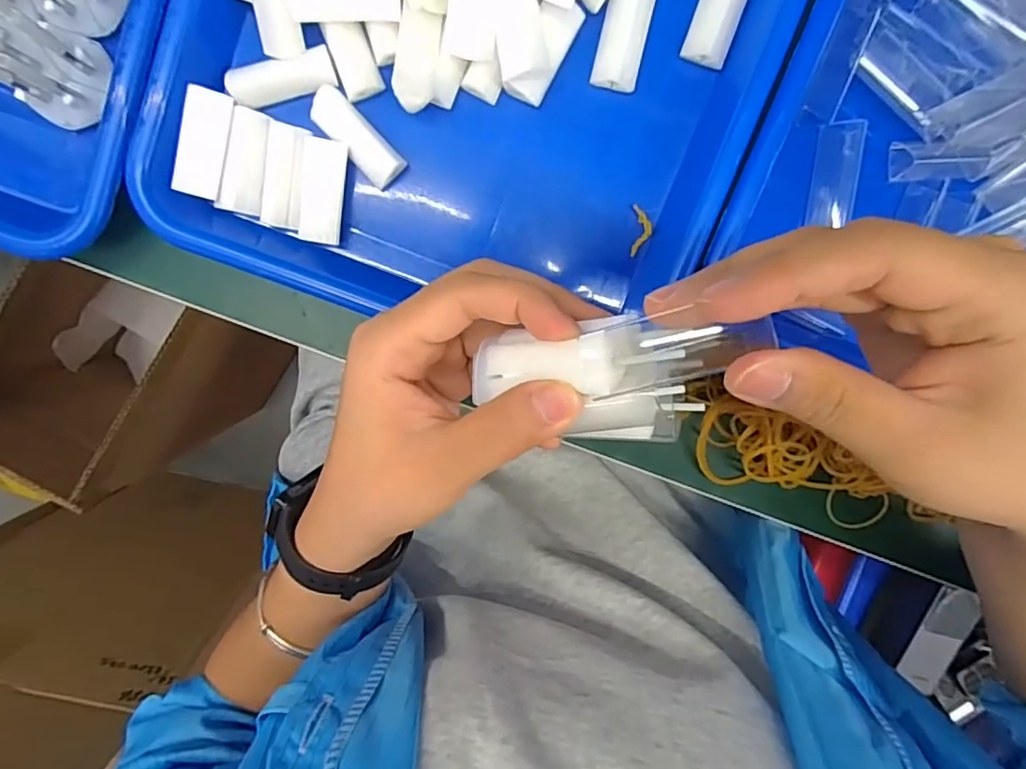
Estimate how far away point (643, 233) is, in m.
0.284
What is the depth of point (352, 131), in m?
0.258
